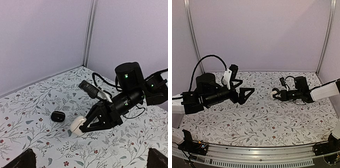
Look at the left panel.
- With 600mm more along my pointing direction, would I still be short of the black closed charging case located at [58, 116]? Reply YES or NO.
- NO
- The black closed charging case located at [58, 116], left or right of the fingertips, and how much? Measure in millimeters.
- 124mm left
